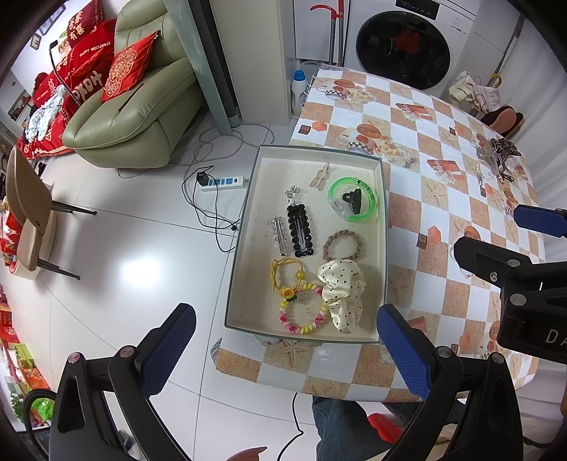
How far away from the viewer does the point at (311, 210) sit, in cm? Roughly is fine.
Looks like 34 centimeters.

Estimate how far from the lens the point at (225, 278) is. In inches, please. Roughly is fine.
Around 35 inches.

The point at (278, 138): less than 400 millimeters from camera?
No.

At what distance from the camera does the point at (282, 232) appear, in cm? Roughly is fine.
33 centimeters from the camera.

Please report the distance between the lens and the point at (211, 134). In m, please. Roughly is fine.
I'd estimate 1.10 meters.

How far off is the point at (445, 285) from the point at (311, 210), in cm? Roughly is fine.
The distance is about 26 centimeters.

